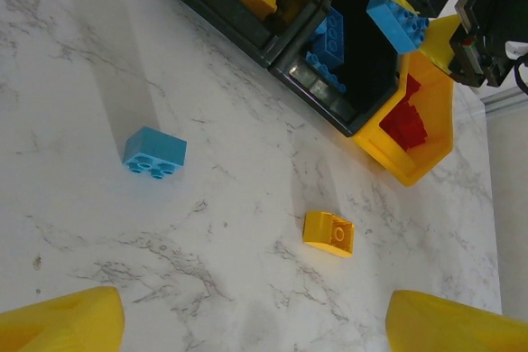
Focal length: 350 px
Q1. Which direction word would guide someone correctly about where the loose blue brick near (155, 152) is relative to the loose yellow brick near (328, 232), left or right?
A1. Left

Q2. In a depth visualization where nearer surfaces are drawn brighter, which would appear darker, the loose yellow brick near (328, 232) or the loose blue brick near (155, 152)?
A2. The loose yellow brick

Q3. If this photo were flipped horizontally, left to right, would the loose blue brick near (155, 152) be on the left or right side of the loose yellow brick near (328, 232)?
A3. Right

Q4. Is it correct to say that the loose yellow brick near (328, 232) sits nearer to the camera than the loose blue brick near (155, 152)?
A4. No

